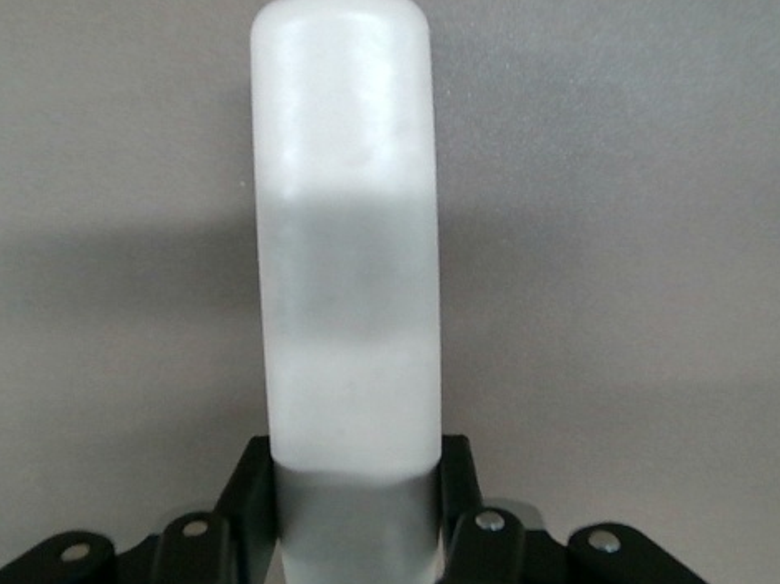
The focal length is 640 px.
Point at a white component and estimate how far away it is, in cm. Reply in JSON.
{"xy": [342, 97], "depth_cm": 13.1}
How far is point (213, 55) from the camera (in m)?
0.19
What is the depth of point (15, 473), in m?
0.20
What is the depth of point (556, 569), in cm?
10.9
